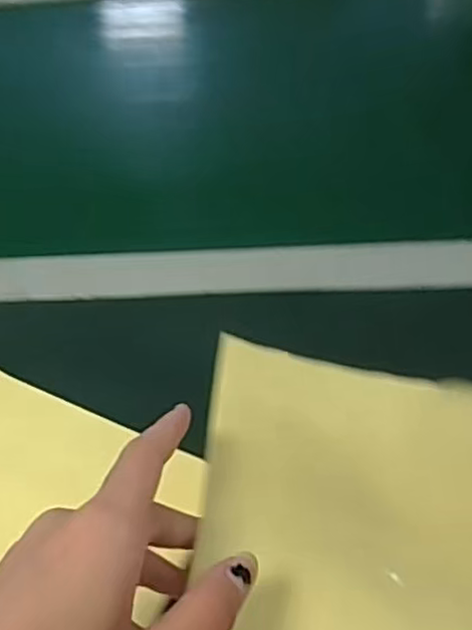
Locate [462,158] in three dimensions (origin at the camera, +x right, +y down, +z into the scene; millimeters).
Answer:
(321, -223, 950)

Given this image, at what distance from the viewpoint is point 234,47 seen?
0.84 meters

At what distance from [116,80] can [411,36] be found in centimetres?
38.1

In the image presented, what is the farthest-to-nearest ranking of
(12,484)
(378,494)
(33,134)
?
1. (33,134)
2. (12,484)
3. (378,494)

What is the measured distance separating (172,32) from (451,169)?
1.439 ft

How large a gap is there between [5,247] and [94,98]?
224 millimetres

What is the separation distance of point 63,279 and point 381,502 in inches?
10.17

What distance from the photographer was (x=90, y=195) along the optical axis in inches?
34.94

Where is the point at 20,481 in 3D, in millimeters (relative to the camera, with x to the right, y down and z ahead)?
(-119, 92, 363)

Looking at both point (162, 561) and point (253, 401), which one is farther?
point (253, 401)

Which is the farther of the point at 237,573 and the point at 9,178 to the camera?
the point at 9,178

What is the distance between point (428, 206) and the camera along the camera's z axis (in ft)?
3.28

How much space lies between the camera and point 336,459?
0.34 metres

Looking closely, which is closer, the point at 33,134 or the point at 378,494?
the point at 378,494

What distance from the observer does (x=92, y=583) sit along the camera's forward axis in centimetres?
19.0

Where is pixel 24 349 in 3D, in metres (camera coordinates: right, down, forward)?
(-0.134, 0.022, 0.412)

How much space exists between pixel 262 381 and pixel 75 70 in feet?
1.98

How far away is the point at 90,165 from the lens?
87.0cm

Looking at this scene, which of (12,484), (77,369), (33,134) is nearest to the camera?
(12,484)

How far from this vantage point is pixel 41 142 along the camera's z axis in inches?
32.46

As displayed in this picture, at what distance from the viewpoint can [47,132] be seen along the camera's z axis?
2.701ft

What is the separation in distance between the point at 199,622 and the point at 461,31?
0.83 meters
